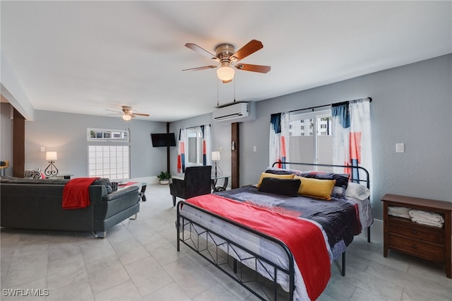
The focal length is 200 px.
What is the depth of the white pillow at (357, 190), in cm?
281.1
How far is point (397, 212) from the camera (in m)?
2.461
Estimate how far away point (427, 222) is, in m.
2.236
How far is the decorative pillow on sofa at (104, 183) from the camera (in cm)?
308.1
